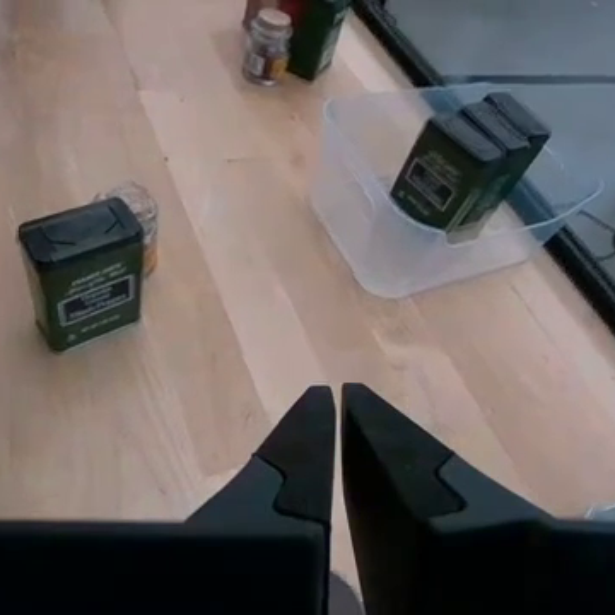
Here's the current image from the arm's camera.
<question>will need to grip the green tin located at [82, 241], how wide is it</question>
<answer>6 centimeters</answer>
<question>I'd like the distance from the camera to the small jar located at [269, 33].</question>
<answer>50 centimeters</answer>
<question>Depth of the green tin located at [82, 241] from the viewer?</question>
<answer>27 centimeters</answer>
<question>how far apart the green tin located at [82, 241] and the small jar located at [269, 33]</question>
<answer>33 centimeters</answer>
